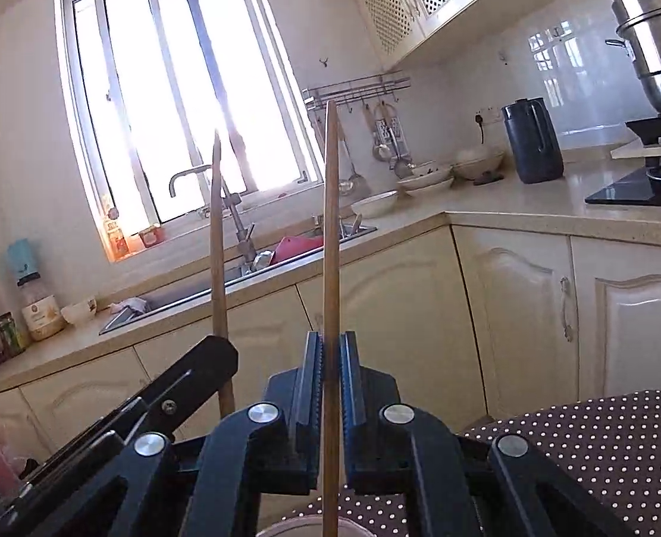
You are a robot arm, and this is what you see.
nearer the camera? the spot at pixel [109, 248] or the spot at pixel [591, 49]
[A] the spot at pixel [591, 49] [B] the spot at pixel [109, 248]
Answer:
[A] the spot at pixel [591, 49]
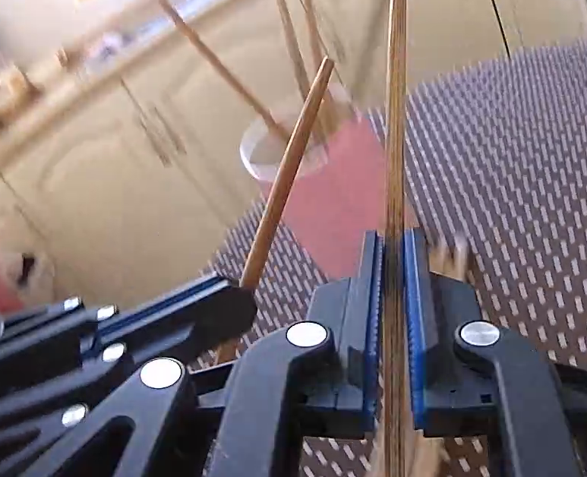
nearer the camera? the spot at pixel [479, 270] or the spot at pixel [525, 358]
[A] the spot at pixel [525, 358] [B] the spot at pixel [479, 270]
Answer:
[A] the spot at pixel [525, 358]
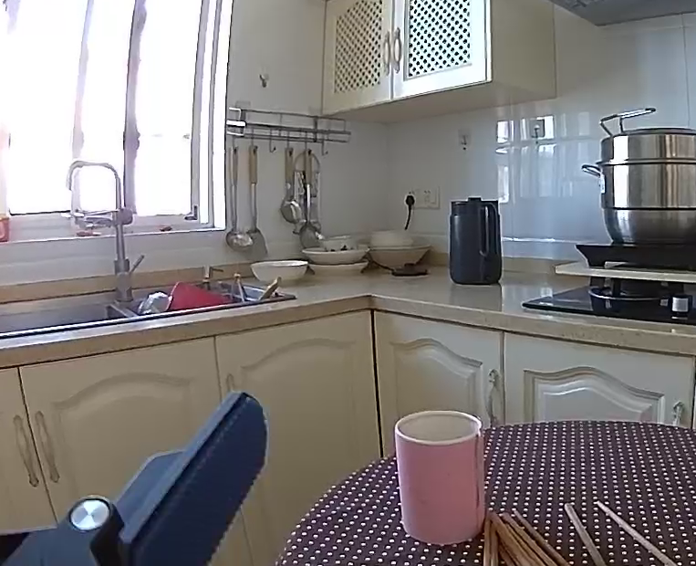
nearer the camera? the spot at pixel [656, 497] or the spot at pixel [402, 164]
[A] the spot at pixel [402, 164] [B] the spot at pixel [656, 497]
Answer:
[B] the spot at pixel [656, 497]
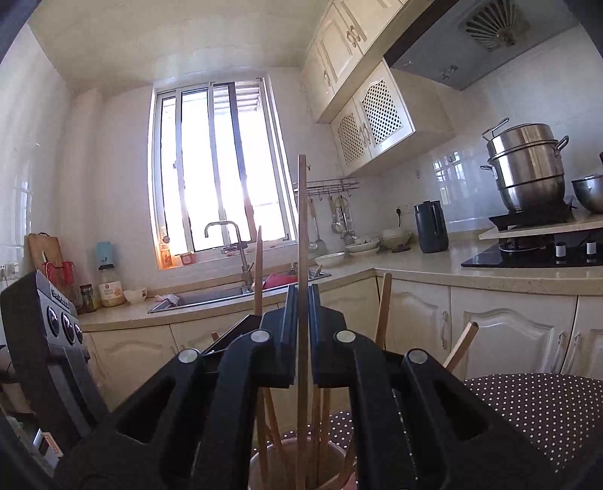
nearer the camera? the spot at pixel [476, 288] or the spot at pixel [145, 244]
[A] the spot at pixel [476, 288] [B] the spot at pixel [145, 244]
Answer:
[A] the spot at pixel [476, 288]
